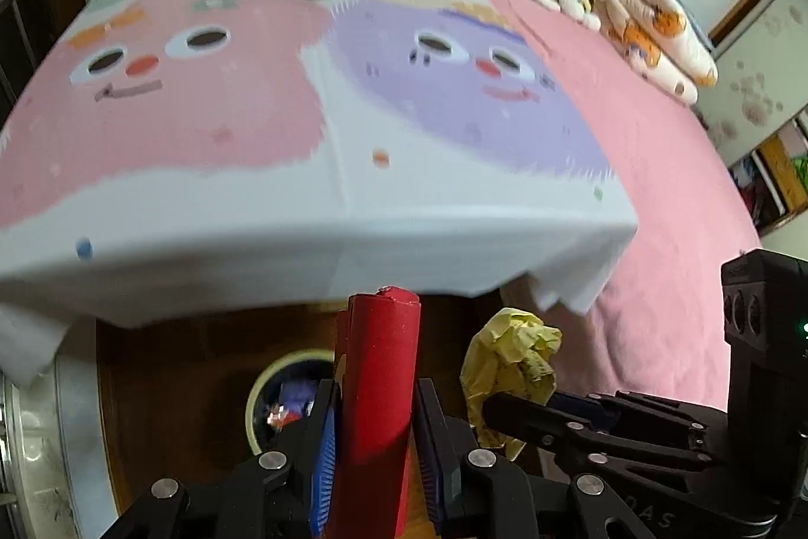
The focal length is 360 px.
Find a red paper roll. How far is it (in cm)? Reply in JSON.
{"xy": [378, 418], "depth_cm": 9.5}
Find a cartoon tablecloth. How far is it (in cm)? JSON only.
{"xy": [334, 177], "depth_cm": 24.1}
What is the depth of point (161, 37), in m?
0.262
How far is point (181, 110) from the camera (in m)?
0.233
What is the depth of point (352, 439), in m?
0.096
